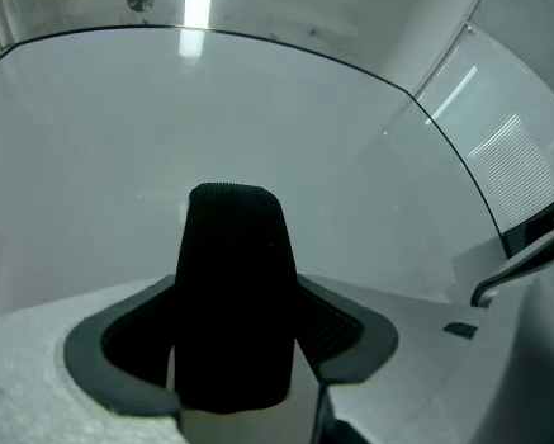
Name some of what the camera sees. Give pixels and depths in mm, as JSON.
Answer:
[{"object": "eraser", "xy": [236, 292], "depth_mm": 101}]

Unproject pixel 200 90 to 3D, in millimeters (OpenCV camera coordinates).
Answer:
(-80, -144, 167)

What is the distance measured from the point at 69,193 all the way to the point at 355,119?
1.133ft

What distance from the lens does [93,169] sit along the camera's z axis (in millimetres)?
96

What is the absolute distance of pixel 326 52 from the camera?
179.3 centimetres

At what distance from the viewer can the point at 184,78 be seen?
16.6 cm

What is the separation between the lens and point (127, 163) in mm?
109

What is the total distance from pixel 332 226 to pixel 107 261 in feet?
0.529

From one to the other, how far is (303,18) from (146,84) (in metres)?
2.362

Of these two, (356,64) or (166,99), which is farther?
(356,64)

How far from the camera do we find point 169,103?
5.67 inches

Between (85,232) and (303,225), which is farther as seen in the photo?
(303,225)

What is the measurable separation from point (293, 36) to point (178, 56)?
7.515ft

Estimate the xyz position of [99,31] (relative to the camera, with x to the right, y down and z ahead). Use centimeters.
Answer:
(-32.5, -35.5, 14.8)

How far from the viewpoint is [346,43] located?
1.679 meters

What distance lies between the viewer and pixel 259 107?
188 mm

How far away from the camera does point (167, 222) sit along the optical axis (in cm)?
10.9

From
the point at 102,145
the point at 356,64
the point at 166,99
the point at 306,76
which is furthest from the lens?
the point at 356,64
